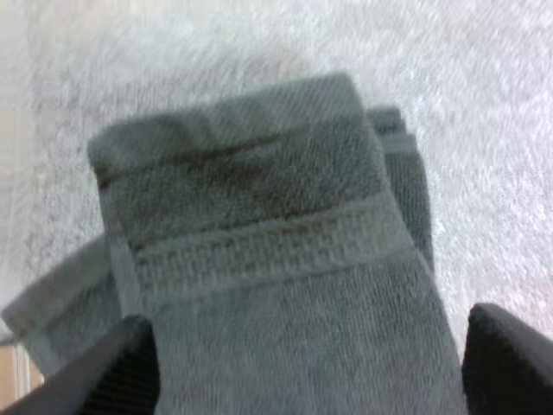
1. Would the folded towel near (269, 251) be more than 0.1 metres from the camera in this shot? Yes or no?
yes
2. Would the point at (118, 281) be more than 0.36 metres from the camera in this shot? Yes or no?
no
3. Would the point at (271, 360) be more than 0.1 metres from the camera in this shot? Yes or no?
yes
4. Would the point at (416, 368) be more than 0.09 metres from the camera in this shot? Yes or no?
yes
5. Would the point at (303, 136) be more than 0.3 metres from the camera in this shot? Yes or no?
no
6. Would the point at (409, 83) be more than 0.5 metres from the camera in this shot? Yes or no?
no
